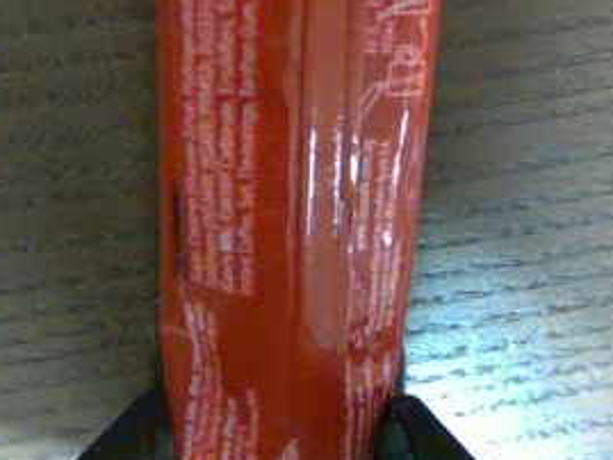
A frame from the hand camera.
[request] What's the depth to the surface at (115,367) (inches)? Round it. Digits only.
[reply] 4
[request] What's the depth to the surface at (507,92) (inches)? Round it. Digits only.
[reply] 3
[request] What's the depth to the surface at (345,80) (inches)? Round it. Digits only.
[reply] 3
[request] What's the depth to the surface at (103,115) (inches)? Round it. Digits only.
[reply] 3
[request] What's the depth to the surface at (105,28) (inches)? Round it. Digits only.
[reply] 3
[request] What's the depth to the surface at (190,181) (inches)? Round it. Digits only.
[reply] 3
